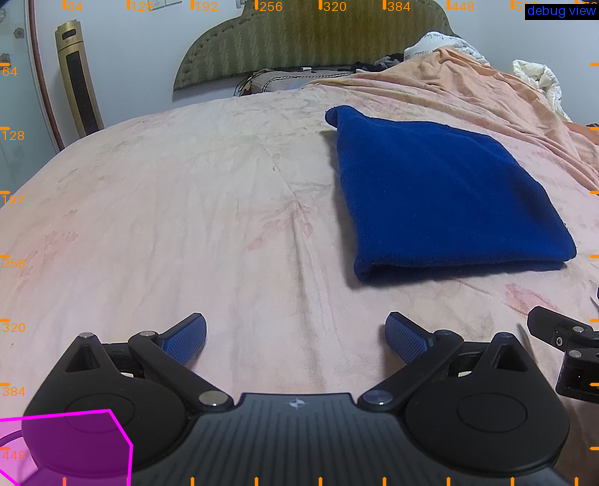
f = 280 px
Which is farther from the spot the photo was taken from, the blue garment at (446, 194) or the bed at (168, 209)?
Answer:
The bed is further away.
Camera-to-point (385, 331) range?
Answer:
Approximately 148 mm.
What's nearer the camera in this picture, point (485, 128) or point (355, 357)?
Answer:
Point (355, 357) is nearer.
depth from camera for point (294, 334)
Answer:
Roughly 158 mm.
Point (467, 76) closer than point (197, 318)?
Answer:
no
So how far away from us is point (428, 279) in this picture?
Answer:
Somewhere near 181 mm.
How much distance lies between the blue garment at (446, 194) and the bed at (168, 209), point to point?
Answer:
Roughly 264 mm in a straight line.
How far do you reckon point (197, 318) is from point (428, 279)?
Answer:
152 mm
